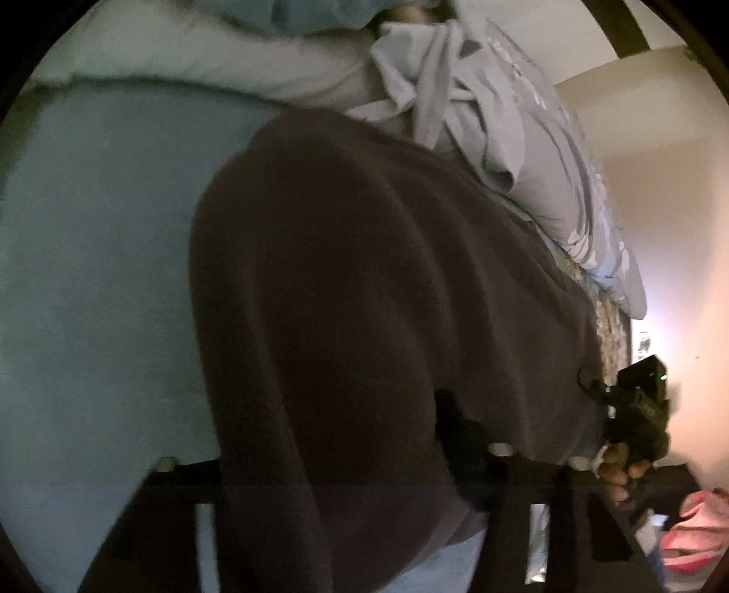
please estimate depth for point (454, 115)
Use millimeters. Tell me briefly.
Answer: Roughly 184 mm from the viewpoint.
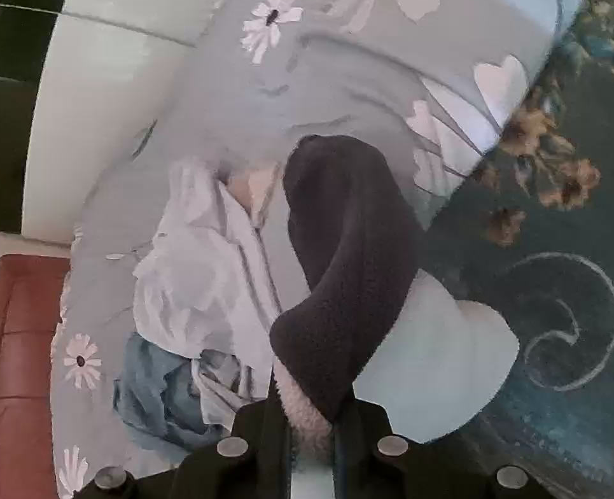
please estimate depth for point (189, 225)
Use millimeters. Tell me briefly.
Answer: Roughly 513 mm from the viewpoint.
